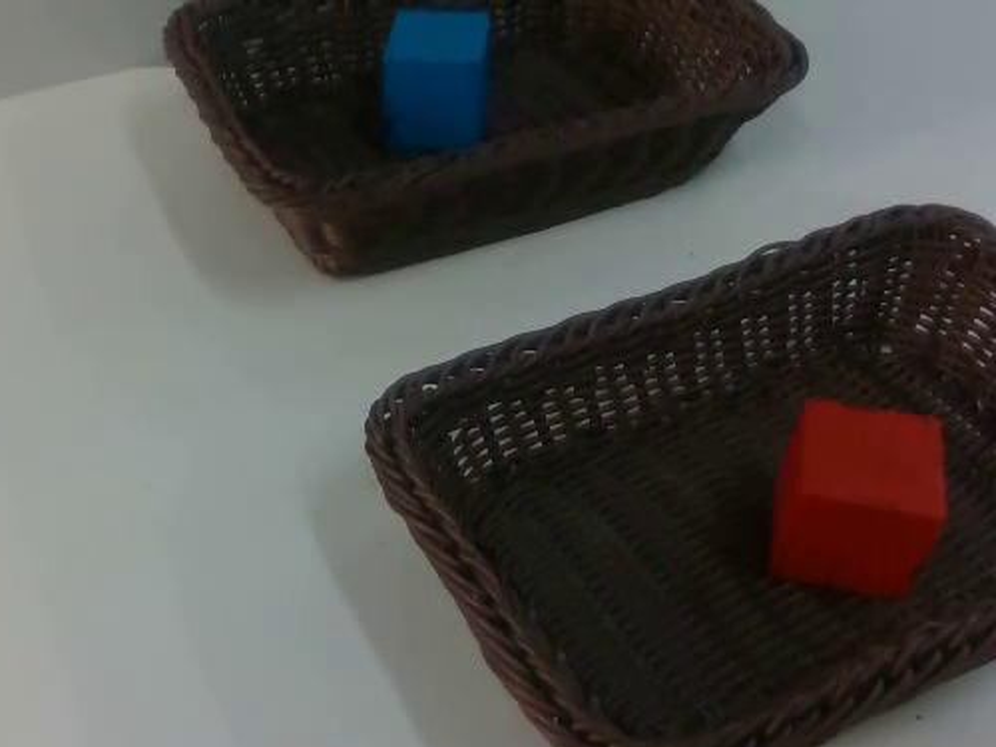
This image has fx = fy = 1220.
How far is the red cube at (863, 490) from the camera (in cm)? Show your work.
Real size: about 6.7 cm
Edges: (847, 590), (876, 411)
Size in the image = sqrt((876 - 847)^2 + (590 - 411)^2) = 181 px
Distance = focal length * real size / size in the image = 1220 * 6.7 / 181 = 45.2 cm
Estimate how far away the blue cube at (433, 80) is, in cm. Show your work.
Real size: about 5.3 cm
Edges: (384, 79), (491, 82)
Size in the image = sqrt((491 - 384)^2 + (82 - 79)^2) = 107 px
Distance = focal length * real size / size in the image = 1220 * 5.3 / 107 = 60.4 cm
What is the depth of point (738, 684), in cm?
43.8
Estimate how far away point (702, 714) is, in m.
0.430
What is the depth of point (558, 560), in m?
0.475
